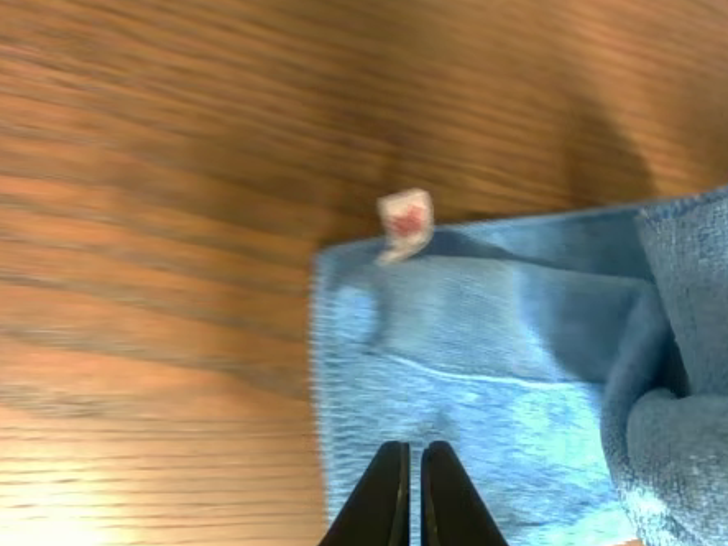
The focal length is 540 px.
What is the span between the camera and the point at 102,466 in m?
0.166

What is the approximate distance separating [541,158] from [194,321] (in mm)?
146

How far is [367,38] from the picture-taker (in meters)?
0.194

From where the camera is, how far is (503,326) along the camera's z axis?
0.196 meters

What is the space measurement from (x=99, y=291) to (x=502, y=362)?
13.7cm

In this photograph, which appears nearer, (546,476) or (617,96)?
(546,476)

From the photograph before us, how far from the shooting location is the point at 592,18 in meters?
0.223

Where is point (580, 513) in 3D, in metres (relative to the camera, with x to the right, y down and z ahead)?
(0.087, 0.097, 0.205)

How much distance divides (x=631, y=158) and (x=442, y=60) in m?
0.097

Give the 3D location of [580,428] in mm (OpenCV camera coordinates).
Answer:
(85, 61, 202)

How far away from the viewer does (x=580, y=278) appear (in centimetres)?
20.5

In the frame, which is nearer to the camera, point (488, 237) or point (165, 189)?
point (165, 189)

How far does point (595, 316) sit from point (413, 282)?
76 mm

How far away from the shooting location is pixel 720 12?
9.67 inches

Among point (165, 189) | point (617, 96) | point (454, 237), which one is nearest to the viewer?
point (165, 189)

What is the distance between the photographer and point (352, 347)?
0.186 metres

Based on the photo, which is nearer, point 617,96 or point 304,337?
point 304,337

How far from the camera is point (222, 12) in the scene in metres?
0.181

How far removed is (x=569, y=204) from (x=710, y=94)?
4.02 inches

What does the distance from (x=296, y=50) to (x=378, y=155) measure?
4.5cm

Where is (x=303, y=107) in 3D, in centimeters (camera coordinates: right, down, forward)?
(-2.1, -5.7, 18.7)

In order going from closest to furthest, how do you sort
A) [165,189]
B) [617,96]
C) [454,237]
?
[165,189] → [454,237] → [617,96]

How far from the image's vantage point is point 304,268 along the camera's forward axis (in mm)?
185
